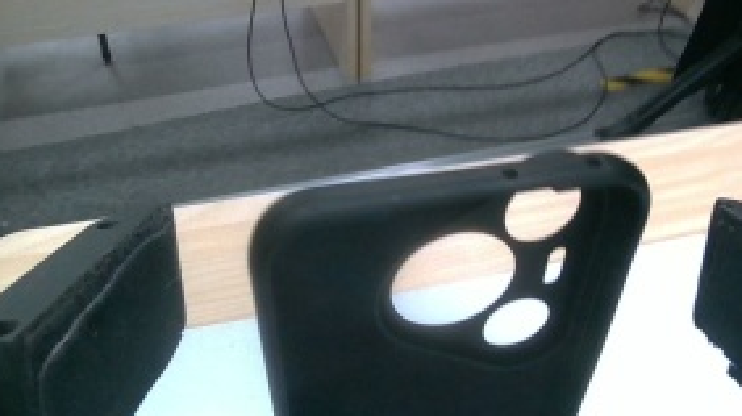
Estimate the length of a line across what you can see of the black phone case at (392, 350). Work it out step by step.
True size ~ 7.8 cm
Endpoints: (268, 369), (612, 317)
Apparent size = sqrt((612 - 268)**2 + (369 - 317)**2) = 348 px
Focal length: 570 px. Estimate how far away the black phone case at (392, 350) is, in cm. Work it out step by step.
Depth = focal length * true size / apparent size = 570 * 7.8 / 348 = 12.8 cm
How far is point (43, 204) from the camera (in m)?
1.29
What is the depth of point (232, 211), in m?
0.35
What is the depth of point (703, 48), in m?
1.36
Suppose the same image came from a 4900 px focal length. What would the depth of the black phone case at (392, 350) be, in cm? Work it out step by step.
Depth = focal length * true size / apparent size = 4900 * 7.8 / 348 = 109.8 cm
